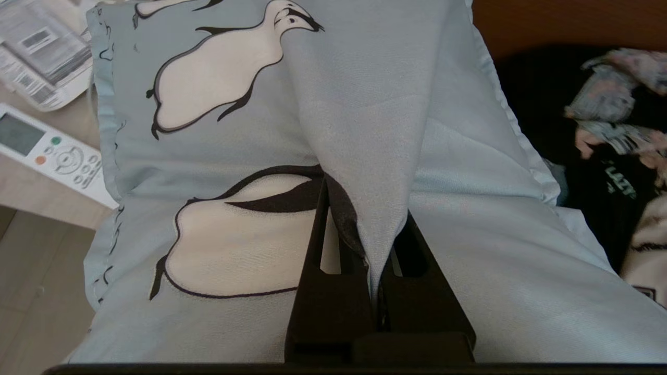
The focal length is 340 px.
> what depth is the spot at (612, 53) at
42.3 cm.
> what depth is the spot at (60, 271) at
79.7 cm.
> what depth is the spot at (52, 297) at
78.1 cm.
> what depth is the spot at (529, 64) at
47.0 cm.
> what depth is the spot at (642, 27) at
38.7 cm.
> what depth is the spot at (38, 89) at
40.9 cm.
